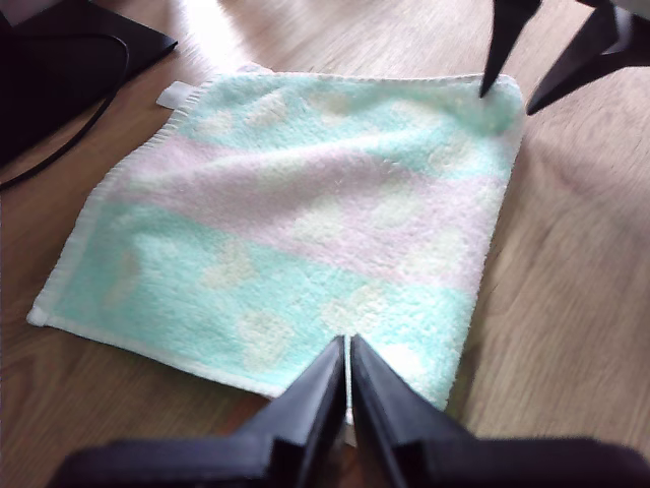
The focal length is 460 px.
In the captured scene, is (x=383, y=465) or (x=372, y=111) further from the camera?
(x=372, y=111)

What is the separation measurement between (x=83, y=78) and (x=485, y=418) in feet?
1.31

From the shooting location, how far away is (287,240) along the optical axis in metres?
0.25

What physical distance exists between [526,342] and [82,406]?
0.22 m

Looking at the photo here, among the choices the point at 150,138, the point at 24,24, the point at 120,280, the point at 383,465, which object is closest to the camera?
the point at 383,465

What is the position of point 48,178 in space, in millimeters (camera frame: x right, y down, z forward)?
(-205, -51, 333)

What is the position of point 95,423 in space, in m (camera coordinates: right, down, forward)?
(-0.113, 0.083, 0.222)

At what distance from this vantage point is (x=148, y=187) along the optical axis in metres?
0.29

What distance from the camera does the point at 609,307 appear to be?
0.22m

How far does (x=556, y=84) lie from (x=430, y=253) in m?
0.12

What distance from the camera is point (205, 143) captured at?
0.30 m

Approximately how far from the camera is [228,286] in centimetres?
23.6

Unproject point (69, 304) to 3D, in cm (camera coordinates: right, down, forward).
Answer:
(-14.8, 3.1, 26.0)

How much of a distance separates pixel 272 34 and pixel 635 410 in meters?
0.39

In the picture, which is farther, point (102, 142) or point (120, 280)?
point (102, 142)

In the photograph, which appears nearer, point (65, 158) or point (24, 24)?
point (65, 158)

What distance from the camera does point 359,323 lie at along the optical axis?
21.8cm

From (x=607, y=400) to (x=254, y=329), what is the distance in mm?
160

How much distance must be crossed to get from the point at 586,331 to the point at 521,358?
0.03 metres

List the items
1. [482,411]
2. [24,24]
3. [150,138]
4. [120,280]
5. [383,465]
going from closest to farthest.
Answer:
[383,465], [482,411], [120,280], [150,138], [24,24]

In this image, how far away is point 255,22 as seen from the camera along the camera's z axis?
42.7cm

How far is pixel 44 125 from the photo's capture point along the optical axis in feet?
1.18

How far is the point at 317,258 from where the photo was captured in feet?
0.79
